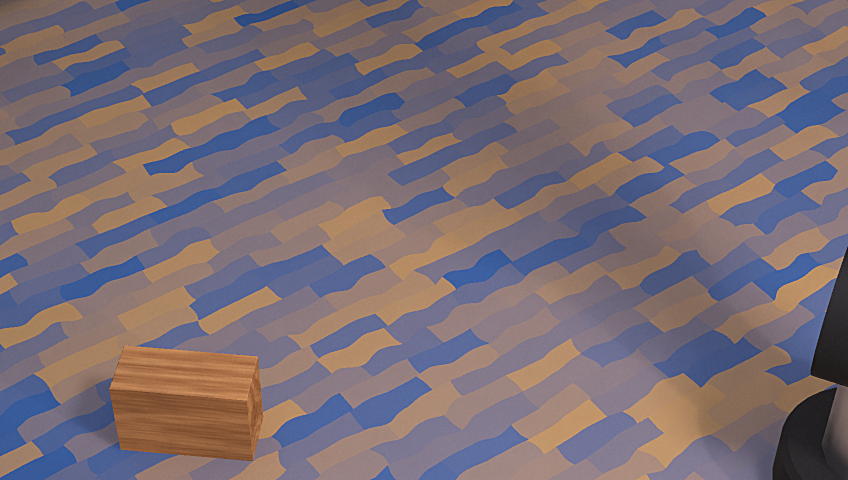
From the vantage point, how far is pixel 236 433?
0.910m

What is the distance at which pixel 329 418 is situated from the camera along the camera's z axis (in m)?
0.952

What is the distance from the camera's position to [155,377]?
902mm

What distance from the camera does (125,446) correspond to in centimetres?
92.9

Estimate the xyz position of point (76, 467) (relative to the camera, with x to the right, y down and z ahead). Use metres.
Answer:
(-0.209, 0.137, 0.921)

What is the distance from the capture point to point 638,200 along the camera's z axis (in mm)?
1111

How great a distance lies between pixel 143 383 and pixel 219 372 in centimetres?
4.5

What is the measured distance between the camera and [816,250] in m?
1.073

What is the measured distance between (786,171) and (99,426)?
0.534 m

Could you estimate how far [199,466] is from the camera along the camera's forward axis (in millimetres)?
923

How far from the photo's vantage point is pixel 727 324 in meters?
1.017

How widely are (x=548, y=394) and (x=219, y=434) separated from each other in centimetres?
20.9

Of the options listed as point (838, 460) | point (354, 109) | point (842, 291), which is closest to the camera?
point (842, 291)

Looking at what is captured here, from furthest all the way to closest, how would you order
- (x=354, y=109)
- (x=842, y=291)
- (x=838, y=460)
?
(x=354, y=109), (x=838, y=460), (x=842, y=291)

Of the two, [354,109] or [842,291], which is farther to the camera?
[354,109]

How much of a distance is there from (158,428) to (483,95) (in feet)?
1.381

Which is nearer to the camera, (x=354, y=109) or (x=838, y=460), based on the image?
(x=838, y=460)

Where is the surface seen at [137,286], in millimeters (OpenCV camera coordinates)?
(-194, 32, 1039)

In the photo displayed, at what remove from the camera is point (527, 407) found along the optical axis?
3.153ft

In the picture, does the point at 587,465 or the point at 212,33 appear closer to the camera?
the point at 587,465

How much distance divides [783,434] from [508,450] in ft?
0.538

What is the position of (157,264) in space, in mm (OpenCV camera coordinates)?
(-184, 17, 1055)

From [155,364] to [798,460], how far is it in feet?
1.249
